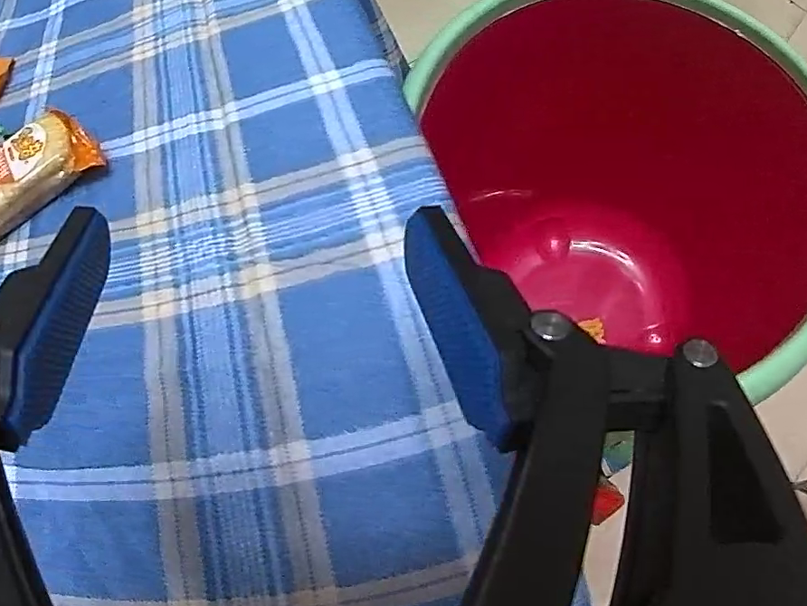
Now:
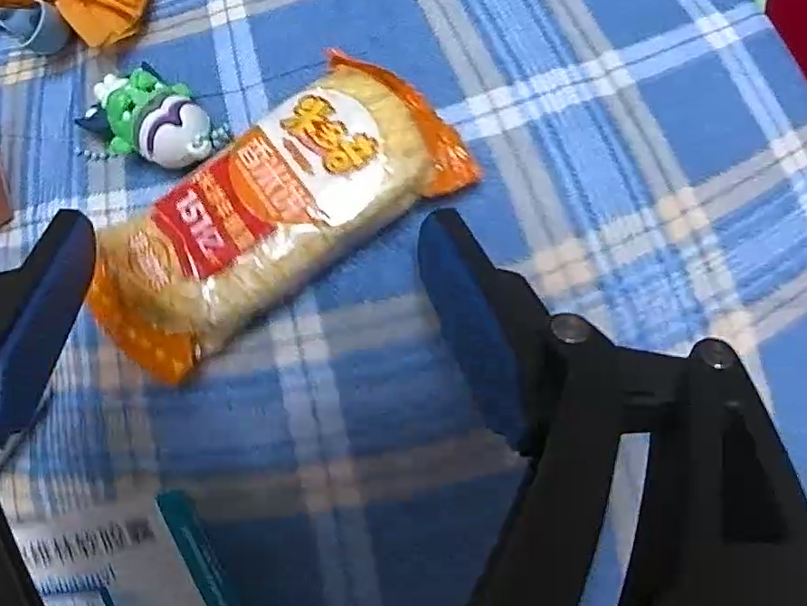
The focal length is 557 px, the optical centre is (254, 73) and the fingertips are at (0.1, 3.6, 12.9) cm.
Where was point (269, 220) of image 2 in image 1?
out of view
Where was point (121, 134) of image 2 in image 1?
out of view
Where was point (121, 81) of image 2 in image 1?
out of view
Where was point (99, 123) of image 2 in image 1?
out of view
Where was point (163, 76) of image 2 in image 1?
out of view
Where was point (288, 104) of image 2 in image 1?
[19, 131]
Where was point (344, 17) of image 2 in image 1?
[92, 90]
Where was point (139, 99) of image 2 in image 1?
out of view
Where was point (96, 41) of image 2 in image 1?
out of view
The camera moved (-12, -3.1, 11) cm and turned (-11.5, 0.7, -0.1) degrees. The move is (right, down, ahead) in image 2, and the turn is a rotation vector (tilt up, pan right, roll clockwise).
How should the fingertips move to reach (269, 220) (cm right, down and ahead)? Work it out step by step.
Match in image 1: out of view, so can't triangulate
Estimated depth ≈ 12.2 cm
Right of the camera = (x - centre x) · depth / focal length = (269 - 254) · 12.2 / 557 = 0.3 cm
Down from the camera = (y - centre y) · depth / focal length = (220 - 73) · 12.2 / 557 = 3.2 cm
From the fingertips = (right, down, depth) - fingertips = (0.3, 3.2, 12.2) - (0.1, 3.6, 12.9) = (0.2, -0.4, -0.7) cm
If I closed now, would that point be between the fingertips? yes
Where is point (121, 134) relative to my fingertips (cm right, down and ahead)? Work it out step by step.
Match in image 1: out of view, so can't triangulate
Estimated depth ≈ 15.5 cm
Right of the camera = (x - centre x) · depth / focal length = (121 - 254) · 15.5 / 557 = -3.7 cm
Down from the camera = (y - centre y) · depth / focal length = (134 - 73) · 15.5 / 557 = 1.7 cm
From the fingertips = (right, down, depth) - fingertips = (-3.7, 1.7, 15.5) - (0.1, 3.6, 12.9) = (-3.8, -1.9, 2.6) cm
If I closed now, would that point be between the fingertips? no
